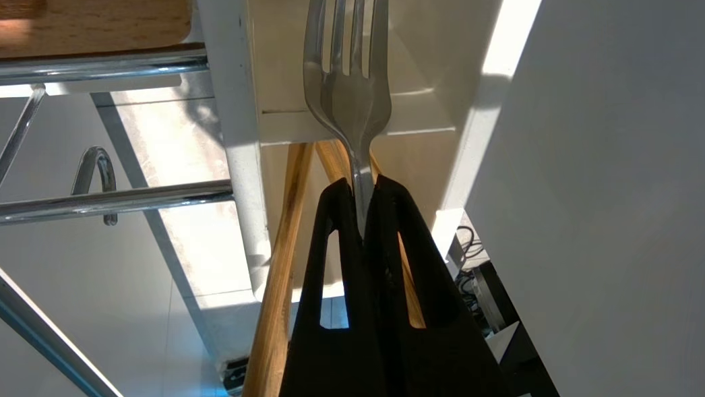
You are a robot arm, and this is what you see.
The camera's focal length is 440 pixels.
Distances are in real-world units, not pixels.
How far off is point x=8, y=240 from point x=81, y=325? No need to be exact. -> About 17 centimeters
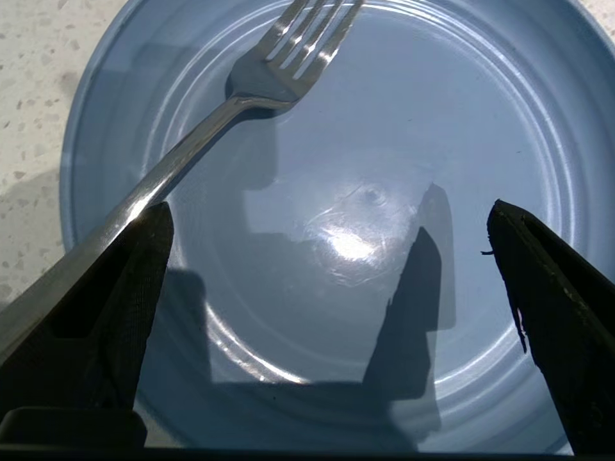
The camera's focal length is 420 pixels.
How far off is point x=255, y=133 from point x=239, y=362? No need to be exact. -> About 8 centimeters
